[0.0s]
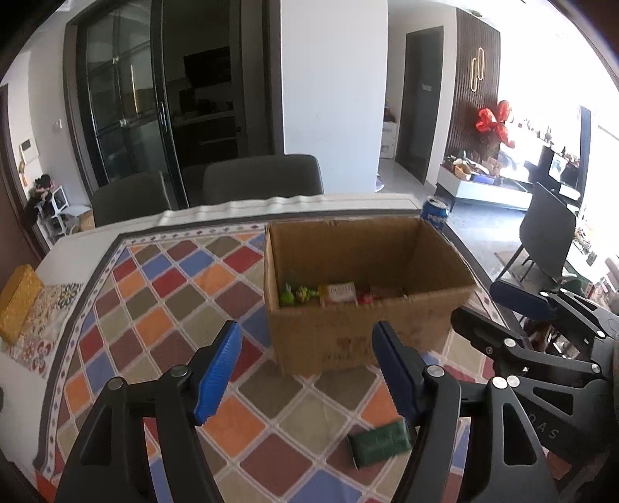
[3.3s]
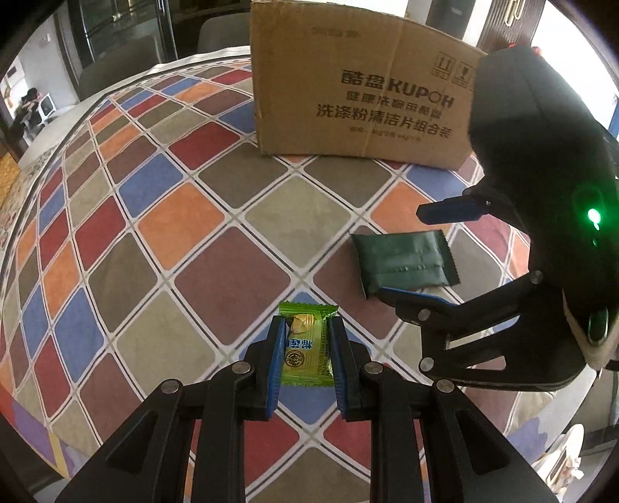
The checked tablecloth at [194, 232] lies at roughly 17.6 cm from the camera.
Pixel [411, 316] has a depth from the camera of 12.2 cm.
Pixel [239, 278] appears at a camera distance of 16.3 cm.
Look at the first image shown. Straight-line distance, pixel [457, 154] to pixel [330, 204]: 229.7 cm.
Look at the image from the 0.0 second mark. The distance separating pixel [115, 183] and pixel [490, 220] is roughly 306.4 cm.
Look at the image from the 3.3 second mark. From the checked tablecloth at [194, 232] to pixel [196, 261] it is 2.6 cm.
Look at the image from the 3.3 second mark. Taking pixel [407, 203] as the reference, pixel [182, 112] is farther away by 5.3 cm.
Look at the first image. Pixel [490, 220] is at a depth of 201.5 cm.
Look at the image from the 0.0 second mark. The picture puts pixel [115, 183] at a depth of 64.1 cm.
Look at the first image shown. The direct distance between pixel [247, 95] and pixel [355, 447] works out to 161.8 cm.
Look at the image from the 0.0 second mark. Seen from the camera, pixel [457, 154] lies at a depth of 198.8 cm.
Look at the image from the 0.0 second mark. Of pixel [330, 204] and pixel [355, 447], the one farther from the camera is pixel [330, 204].
